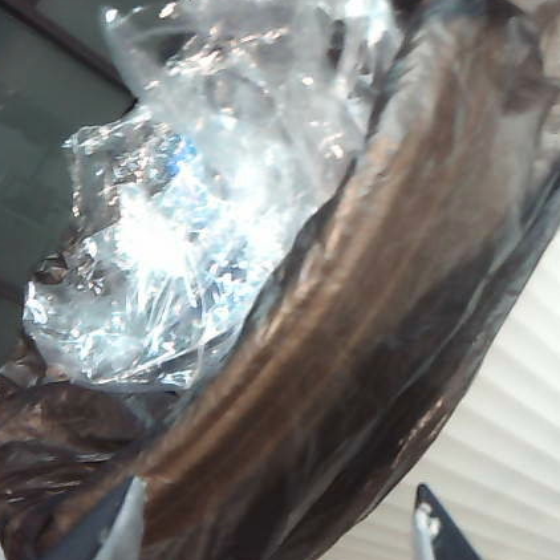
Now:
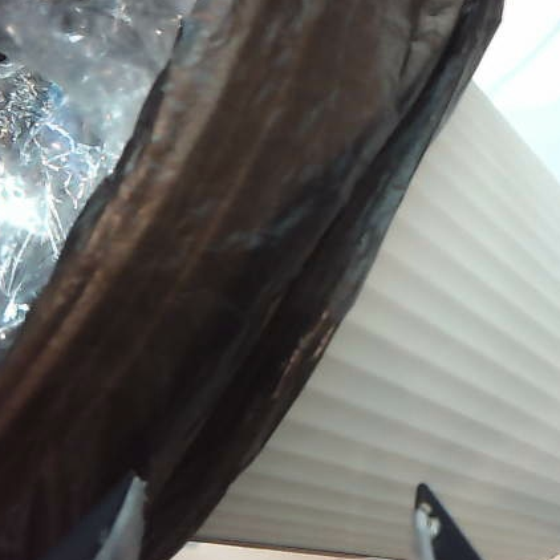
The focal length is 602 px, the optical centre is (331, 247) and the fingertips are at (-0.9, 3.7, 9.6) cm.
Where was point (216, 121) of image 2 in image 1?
[377, 244]
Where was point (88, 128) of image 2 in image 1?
[219, 182]
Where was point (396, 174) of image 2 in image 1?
[511, 281]
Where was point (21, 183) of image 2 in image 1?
[158, 225]
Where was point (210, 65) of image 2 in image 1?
[376, 197]
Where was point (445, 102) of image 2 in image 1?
out of view
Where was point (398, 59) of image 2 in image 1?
[524, 180]
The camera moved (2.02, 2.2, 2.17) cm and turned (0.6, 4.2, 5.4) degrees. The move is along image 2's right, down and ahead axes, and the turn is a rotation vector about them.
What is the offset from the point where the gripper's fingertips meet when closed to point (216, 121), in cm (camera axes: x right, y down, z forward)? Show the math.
Match in image 1: (377, 244)
Lens distortion: small
With the camera's turn undone = (377, 244) rotated by (-0.6, -4.2, -5.4) degrees = (333, 248)
Parallax in y = 248 − 121 = 127 px
Pixels from centre = 248 − 247 = 1 px
Depth = (focal length × move down − pixels from centre × move ahead) / parallax = (602 × 2.2 − 1 × 2.17) / 127 = (1324.4 − 2.17) / 127 = 1322.23 / 127 = 10.4 cm
Right of the camera = (x − centre x) × depth / focal length = (216 − 331) × 10.4 / 602 = -2.0 cm
Down from the camera = (y − centre y) × depth / focal length = (121 − 247) × 10.4 / 602 = -2.2 cm
Offset = (right, down, depth) − fingertips = (-2.0, -2.2, 10.4) − (-0.9, 3.7, 9.6) = (-1.1, -5.9, 0.8) cm
If I closed now, would that point be between the fingertips? no
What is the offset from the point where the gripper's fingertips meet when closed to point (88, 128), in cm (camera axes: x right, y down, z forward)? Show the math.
Match in image 1: (219, 182)
Lens distortion: small
With the camera's turn undone = (219, 182) rotated by (-0.6, -4.2, -5.4) degrees = (167, 200)
Parallax in x = 167 − 88 = 79 px
Pixels from centre = 167 − 331 = -164 px
Depth = (focal length × move right − pixels from centre × move ahead) / parallax = (602 × 2.02 − (-164) × 2.17) / 79 = (1216.04 − (-355.88)) / 79 = 1571.92 / 79 = 19.9 cm
Right of the camera = (x − centre x) × depth / focal length = (88 − 331) × 19.9 / 602 = -8.0 cm
Down from the camera = (y − centre y) × depth / focal length = (128 − 247) × 19.9 / 602 = -3.9 cm
Offset = (right, down, depth) − fingertips = (-8.0, -3.9, 19.9) − (-0.9, 3.7, 9.6) = (-7.1, -7.6, 10.3) cm
If I closed now, would that point be between the fingertips? no
